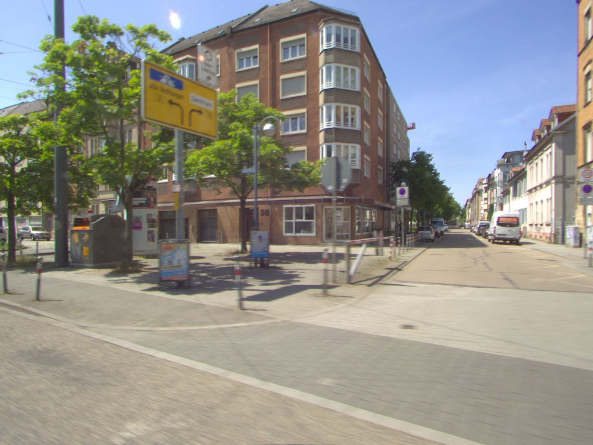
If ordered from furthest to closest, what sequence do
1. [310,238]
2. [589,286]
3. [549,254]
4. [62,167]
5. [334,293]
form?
[310,238] → [549,254] → [62,167] → [589,286] → [334,293]

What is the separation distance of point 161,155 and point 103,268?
416cm

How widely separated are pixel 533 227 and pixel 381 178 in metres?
15.7

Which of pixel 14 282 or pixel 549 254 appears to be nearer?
pixel 14 282

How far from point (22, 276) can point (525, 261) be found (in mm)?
18362

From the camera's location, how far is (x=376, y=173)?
34.8 m

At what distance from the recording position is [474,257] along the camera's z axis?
681 inches

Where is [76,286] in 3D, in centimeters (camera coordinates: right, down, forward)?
(-549, 152, 894)

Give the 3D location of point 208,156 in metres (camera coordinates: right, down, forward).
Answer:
(-3.47, -2.51, 14.40)

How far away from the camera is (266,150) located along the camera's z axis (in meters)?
14.7

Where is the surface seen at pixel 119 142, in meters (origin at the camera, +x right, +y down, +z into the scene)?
(-5.28, -2.30, 10.83)

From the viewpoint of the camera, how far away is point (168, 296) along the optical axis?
7723mm

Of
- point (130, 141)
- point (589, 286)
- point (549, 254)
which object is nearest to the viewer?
point (589, 286)

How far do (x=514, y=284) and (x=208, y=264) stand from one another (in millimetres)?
9517

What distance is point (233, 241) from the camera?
29764 millimetres

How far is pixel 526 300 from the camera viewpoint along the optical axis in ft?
24.5

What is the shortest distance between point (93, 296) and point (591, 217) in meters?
26.6

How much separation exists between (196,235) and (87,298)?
2483 cm

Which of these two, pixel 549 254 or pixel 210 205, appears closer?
pixel 549 254

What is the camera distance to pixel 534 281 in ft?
32.4

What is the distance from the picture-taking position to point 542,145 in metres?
32.3

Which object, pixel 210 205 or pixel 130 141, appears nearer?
pixel 130 141

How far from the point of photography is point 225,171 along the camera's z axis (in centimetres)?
1447
